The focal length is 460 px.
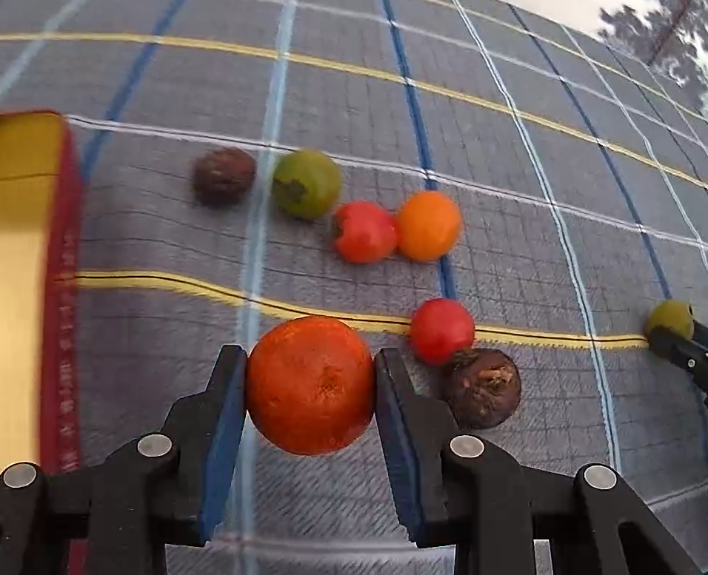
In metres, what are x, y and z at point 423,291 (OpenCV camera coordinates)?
(0.037, 0.002, 0.237)

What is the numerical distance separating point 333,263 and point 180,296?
79 mm

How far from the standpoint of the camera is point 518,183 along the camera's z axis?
312 mm

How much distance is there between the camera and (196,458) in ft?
0.24

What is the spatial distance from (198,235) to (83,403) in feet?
0.33

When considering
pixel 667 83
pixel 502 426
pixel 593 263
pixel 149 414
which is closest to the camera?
pixel 149 414

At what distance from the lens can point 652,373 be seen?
0.842 feet

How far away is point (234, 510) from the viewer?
0.519 feet

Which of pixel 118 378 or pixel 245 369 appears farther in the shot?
pixel 118 378

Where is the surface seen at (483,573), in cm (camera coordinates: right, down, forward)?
(1.8, 3.8, 5.0)

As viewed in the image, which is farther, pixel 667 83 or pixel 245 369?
pixel 667 83

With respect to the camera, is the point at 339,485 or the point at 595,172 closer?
the point at 339,485

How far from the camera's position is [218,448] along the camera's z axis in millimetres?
79

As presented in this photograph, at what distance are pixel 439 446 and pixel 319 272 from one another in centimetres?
15.5

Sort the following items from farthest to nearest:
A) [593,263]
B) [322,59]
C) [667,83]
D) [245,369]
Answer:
[667,83], [322,59], [593,263], [245,369]

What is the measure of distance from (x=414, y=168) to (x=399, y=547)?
0.22 meters

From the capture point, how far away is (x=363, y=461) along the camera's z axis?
0.601 feet

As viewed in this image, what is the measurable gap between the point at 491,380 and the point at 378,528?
0.264 ft

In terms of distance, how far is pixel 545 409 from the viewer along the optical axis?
8.75 inches

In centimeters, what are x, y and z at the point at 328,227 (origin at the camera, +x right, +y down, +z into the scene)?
(-1.4, -3.2, 24.3)

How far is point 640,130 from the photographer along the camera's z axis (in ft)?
1.48

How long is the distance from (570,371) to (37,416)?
0.834 ft

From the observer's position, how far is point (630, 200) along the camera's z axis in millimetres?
354
